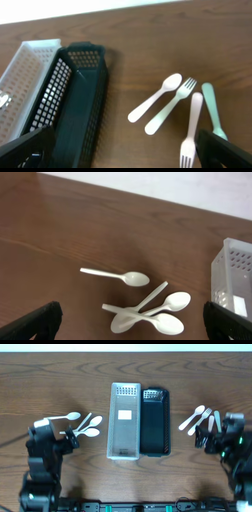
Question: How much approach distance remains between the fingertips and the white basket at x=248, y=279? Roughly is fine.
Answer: about 26 centimetres

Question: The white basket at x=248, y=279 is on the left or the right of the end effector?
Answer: right

